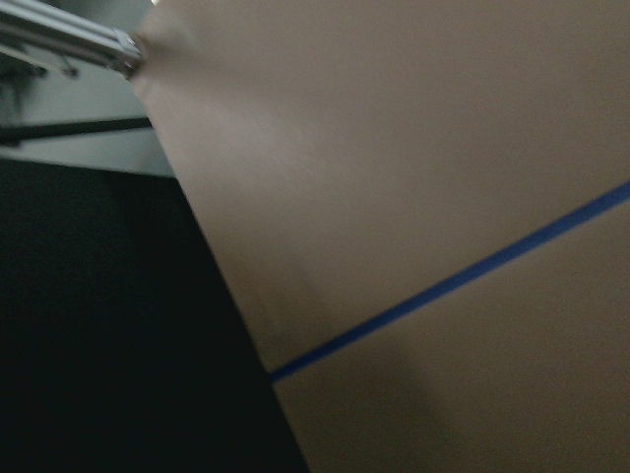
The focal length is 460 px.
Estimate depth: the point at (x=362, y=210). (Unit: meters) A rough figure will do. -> About 0.36 m
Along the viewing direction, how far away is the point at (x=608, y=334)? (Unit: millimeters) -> About 283 mm
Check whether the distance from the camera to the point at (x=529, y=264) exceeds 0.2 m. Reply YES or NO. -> YES
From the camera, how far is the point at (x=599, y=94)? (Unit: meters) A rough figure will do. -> About 0.28 m
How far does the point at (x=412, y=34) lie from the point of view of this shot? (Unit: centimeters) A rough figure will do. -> About 33 cm
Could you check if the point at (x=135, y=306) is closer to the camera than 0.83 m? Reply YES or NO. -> YES
